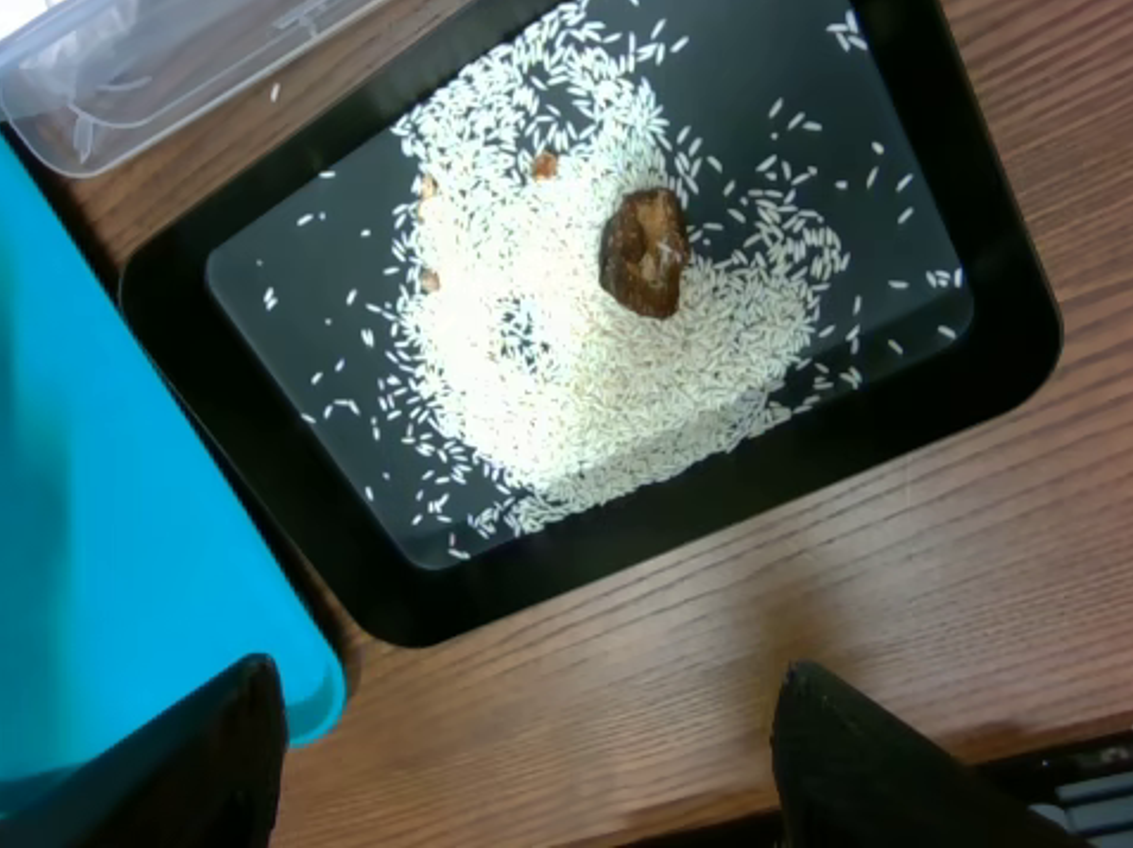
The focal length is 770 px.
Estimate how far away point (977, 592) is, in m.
0.311
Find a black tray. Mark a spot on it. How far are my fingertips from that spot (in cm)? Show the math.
Where the fingertips would meet: pixel (523, 700), depth ≈ 9.5 cm
Black tray: pixel (972, 350), depth ≈ 26.7 cm
Forward = object depth - fingertip depth = 26.7 - 9.5 = 17.2 cm
Right of the fingertips ≈ 15.6 cm
Down from the fingertips ≈ -5.8 cm
Total distance = √(forward² + right² + down²) = √(17.2² + 15.6² + (-5.8)²) = 23.9 cm
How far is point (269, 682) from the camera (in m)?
0.091
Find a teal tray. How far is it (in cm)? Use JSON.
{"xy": [36, 540], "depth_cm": 37.6}
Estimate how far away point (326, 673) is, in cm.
38.2
